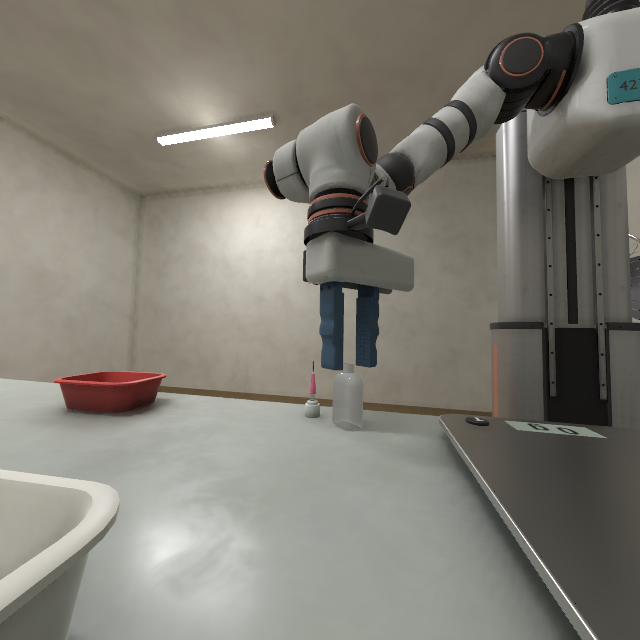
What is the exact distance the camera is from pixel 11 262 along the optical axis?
7.908 ft

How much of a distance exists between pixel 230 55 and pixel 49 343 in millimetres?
3113

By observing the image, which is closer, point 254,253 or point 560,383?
point 560,383

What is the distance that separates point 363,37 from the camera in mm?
1646

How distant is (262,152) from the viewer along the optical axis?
272.4 cm

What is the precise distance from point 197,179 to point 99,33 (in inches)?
62.52

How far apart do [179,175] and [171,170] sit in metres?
0.105

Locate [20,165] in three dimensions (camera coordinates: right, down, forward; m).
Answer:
(-2.815, -1.452, 2.464)

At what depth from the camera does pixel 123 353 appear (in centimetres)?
347.0

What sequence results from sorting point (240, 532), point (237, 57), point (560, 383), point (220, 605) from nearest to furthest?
point (220, 605), point (240, 532), point (560, 383), point (237, 57)

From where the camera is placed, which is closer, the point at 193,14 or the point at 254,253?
the point at 193,14

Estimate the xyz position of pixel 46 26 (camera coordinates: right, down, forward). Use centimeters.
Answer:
(-169.3, -181.7, 162.3)

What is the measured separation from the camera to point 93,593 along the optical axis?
0.302ft

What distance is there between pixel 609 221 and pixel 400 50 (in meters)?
1.961

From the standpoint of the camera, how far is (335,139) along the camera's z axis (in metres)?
0.235

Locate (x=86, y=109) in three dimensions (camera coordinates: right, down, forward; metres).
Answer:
(-1.990, -1.794, 2.234)

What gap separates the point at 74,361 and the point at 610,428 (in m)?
4.030

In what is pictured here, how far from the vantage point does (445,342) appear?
2.701m

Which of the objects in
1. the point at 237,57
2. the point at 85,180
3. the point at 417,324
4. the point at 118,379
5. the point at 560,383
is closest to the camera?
the point at 118,379

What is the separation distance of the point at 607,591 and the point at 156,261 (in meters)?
4.279

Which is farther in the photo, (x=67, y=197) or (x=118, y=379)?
(x=67, y=197)

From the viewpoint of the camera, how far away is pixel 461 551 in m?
0.113

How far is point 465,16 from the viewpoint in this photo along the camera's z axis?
1.526 meters
